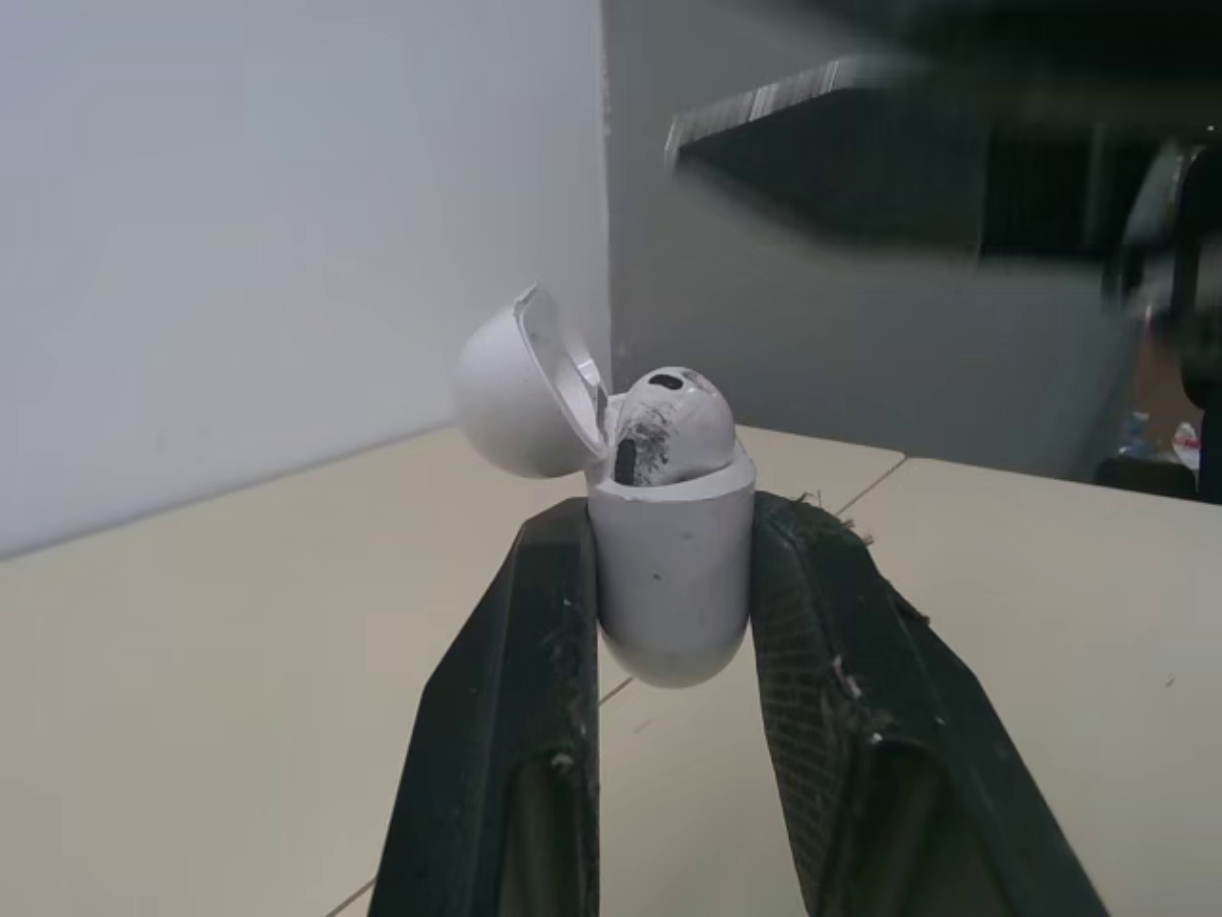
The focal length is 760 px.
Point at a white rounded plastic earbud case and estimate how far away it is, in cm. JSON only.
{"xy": [537, 411], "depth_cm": 7.8}
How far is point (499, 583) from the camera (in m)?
0.077
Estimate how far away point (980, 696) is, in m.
0.063
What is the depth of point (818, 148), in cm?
10.4
